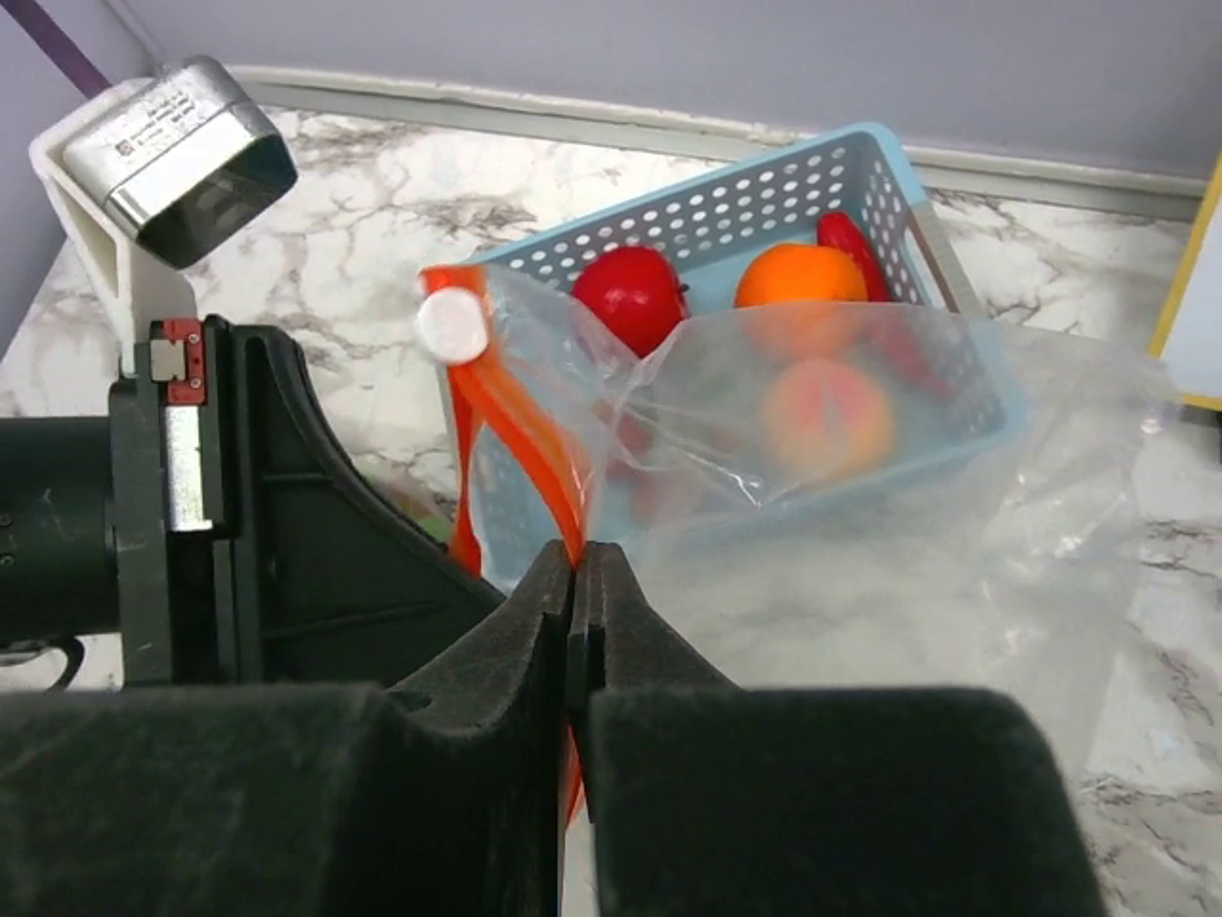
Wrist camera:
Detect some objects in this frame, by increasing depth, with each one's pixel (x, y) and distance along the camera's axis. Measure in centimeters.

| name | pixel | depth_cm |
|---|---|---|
| orange fruit | [823, 421] | 40.9 |
| red chili pepper | [892, 337] | 41.9 |
| orange fruit | [820, 281] | 42.5 |
| red apple | [632, 291] | 44.8 |
| blue plastic basket | [711, 226] | 48.7 |

